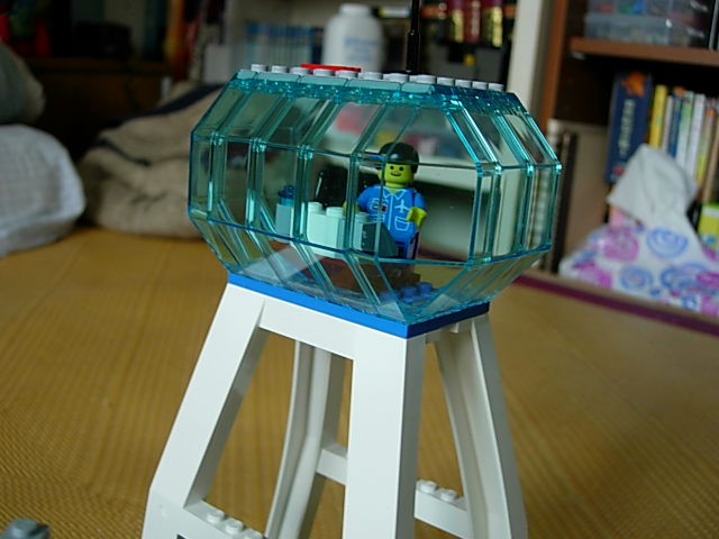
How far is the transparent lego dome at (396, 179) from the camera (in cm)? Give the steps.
Edges: (188, 192), (557, 192)
Actual size: about 10.0 cm
Size in pixels = 557 - 188 = 369 px
Focal length: about 790 px
Distance = focal length * actual size / size in pixels = 790 * 10.0 / 369 = 21.4 cm
